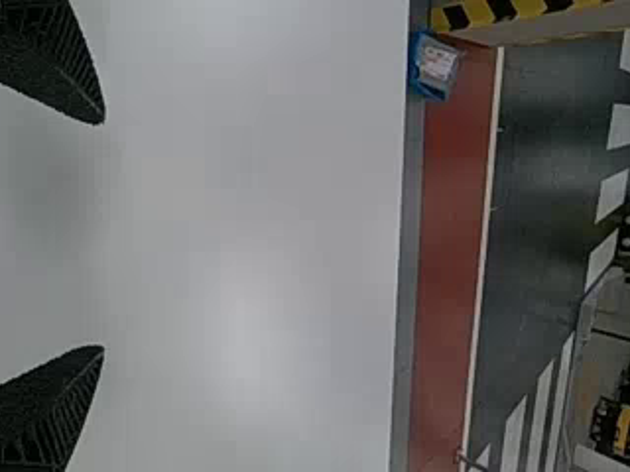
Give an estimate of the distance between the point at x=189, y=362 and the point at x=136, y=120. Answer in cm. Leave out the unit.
16.9
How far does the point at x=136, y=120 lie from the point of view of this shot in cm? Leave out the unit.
24.1
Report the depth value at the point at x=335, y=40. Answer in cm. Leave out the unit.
35.5
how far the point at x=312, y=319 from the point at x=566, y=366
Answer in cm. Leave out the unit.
648.9
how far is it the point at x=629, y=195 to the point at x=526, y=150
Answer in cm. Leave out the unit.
558.0
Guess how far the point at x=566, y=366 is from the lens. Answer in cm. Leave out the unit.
578.8
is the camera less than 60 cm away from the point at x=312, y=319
yep
